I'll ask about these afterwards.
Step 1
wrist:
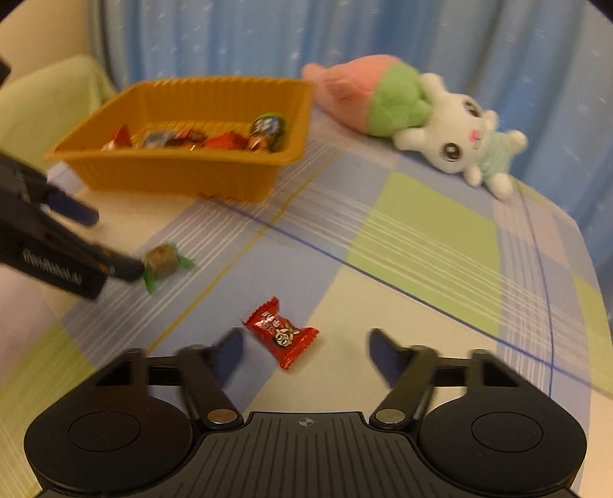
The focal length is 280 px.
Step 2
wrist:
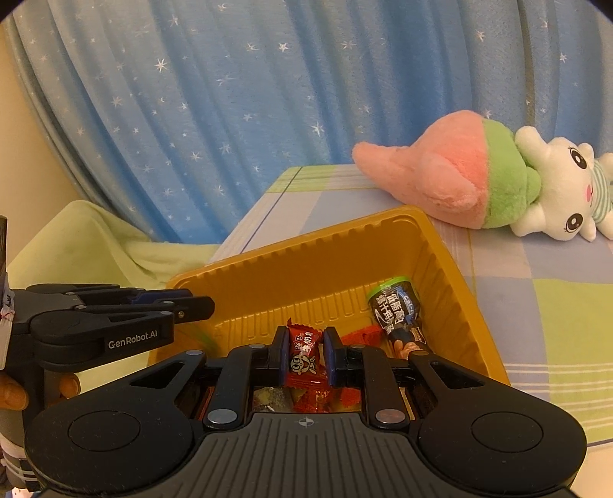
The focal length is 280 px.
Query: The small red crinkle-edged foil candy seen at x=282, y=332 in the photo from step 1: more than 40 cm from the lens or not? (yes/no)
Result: No
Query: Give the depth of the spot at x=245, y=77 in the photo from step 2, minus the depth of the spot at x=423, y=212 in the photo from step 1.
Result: 20.2 cm
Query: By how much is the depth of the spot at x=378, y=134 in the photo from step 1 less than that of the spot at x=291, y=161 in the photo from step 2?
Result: 24.6 cm
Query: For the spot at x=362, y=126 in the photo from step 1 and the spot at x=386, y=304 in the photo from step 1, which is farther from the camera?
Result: The spot at x=362, y=126 in the photo from step 1
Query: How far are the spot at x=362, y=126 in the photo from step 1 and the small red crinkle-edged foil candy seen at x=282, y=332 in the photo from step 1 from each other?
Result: 33.1 cm
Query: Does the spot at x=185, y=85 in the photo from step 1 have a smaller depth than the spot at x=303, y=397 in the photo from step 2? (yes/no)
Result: No
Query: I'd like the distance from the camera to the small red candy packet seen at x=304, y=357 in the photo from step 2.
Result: 12.8 cm
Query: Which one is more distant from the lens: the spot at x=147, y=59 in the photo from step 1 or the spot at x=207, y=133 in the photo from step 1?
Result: The spot at x=147, y=59 in the photo from step 1
